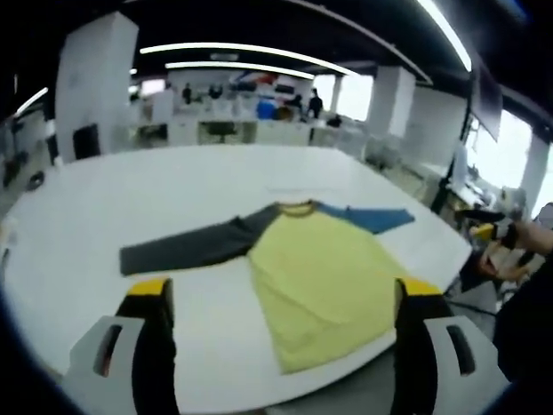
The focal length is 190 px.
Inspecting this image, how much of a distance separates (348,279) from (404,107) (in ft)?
15.589

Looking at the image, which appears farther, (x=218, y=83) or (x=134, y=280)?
(x=218, y=83)

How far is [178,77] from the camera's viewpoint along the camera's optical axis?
14.441 feet

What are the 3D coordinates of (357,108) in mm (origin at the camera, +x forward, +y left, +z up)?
(4423, -2262, 2752)

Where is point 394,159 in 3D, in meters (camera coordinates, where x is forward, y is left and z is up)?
(2.992, -2.219, 0.894)

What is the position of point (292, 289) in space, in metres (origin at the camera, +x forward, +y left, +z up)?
(0.333, -0.028, -0.154)

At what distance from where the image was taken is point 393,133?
3.560m

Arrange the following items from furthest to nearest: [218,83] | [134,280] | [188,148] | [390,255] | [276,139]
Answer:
[218,83]
[276,139]
[188,148]
[390,255]
[134,280]

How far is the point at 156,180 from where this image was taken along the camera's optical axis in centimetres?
61.3

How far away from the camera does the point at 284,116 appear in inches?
96.45

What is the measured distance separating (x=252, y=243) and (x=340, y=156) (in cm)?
102.9

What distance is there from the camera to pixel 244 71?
488.5 cm

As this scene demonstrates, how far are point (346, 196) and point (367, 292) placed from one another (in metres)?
0.434

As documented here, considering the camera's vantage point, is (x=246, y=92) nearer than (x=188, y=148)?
No

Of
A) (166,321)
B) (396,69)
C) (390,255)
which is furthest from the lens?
(396,69)

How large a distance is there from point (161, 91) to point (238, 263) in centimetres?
241.9

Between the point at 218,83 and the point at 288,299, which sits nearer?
the point at 288,299

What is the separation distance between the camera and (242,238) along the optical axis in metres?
0.433

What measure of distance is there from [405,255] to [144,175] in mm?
978

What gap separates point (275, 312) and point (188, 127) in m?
2.376

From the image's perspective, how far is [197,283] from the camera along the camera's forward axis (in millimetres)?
317

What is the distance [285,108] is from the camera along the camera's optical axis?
2.398 meters

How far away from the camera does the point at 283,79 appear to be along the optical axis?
515.5 centimetres
